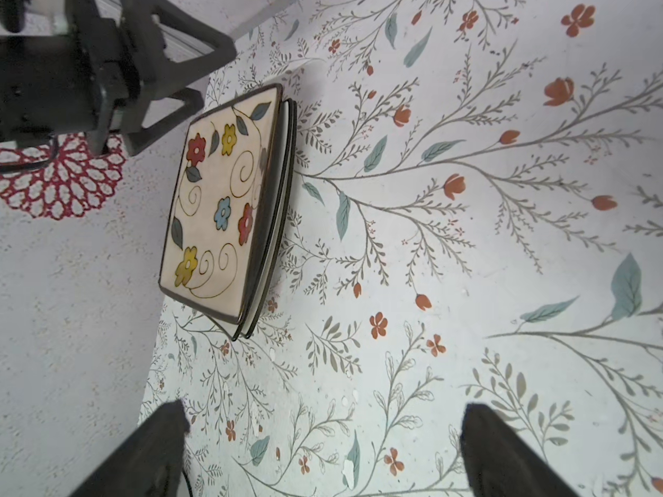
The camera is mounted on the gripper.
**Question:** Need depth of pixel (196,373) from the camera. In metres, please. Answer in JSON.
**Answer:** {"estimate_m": 0.431}

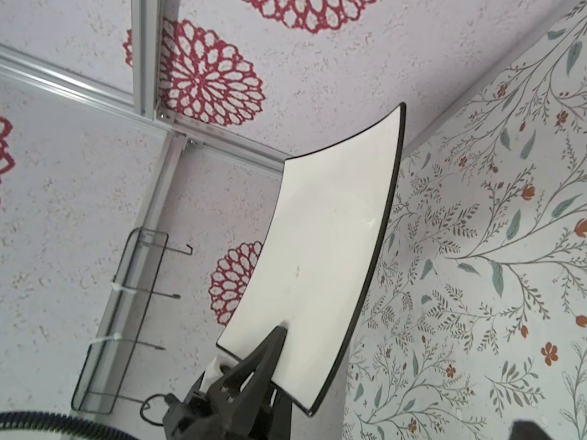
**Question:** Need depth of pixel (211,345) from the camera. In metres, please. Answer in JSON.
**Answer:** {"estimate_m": 0.645}

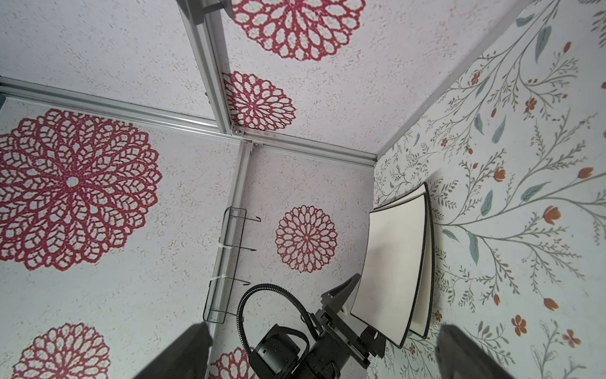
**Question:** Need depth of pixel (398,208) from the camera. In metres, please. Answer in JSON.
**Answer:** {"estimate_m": 0.467}

